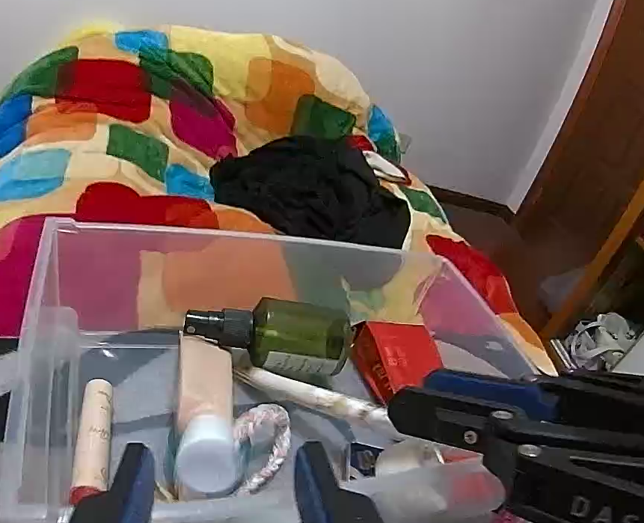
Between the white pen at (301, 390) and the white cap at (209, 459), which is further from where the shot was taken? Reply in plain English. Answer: Between the white cap at (209, 459) and the white pen at (301, 390), the more distant from the lens is the white pen.
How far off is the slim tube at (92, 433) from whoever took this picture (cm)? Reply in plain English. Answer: The z-distance from the camera to the slim tube at (92, 433) is 16.9 cm.
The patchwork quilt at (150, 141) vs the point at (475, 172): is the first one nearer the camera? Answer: Yes
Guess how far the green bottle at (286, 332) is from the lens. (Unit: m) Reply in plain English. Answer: From the lens, the green bottle at (286, 332) is about 0.254 m away.
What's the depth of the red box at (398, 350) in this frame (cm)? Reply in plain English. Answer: Measured from the camera, the red box at (398, 350) is 28.6 cm away.
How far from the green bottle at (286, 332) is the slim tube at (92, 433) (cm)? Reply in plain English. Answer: Going straight from the slim tube at (92, 433) to the green bottle at (286, 332) covers 12.0 cm.
